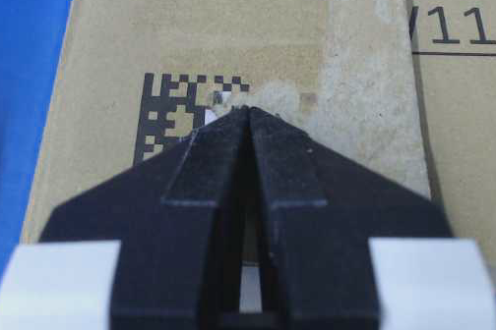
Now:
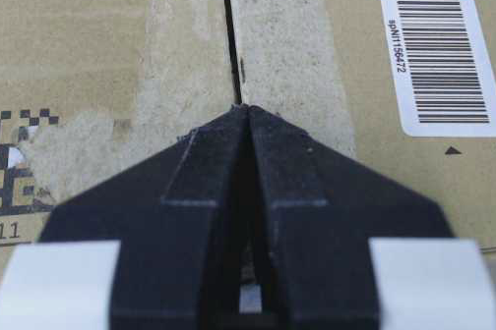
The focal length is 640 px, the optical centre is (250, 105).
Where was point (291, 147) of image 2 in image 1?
on the gripper
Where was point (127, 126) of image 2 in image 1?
[312, 99]
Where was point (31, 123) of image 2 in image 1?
[224, 88]
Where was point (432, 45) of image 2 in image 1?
out of view
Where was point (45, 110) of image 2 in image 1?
[237, 78]
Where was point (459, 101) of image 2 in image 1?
out of view
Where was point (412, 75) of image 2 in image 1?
out of view
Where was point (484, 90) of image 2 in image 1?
out of view
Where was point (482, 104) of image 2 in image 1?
out of view
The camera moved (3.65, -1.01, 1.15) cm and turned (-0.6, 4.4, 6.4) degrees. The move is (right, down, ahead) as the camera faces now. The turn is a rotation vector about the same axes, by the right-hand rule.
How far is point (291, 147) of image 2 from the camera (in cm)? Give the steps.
In image 1: it moves with the camera, so can't triangulate
Estimated depth: about 12.4 cm
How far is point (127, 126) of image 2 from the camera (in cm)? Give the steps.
In image 1: (312, 99)
Lens distortion: small
With the camera's turn undone = (312, 99) rotated by (0.6, -4.4, -6.4) degrees = (261, 88)
Shift in x = 261 - 127 = 134 px
Pixels from centre = 261 - 250 = 11 px
Depth = (focal length * move right - pixels from centre * move ahead) / shift = (640 * 3.65 - 11 * 1.15) / 134 = (2336 - 12.65) / 134 = 2323.35 / 134 = 17.3 cm
